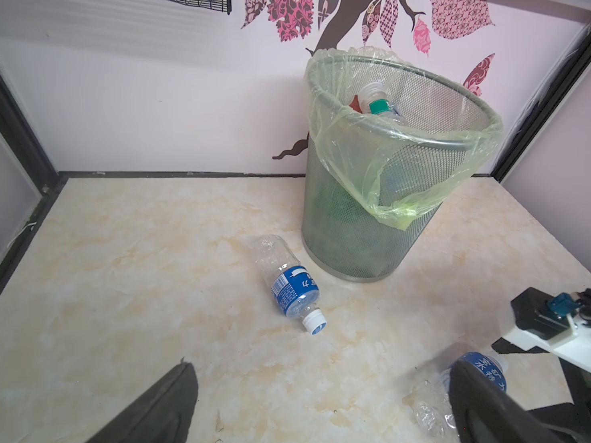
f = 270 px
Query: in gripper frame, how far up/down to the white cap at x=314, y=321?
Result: 19.4 cm down.
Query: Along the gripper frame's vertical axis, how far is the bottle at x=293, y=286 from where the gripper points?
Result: 15.9 cm down.
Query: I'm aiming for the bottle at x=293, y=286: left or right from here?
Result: left
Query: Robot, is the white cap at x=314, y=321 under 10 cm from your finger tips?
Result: No.
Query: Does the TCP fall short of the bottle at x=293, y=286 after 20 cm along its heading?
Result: Yes.
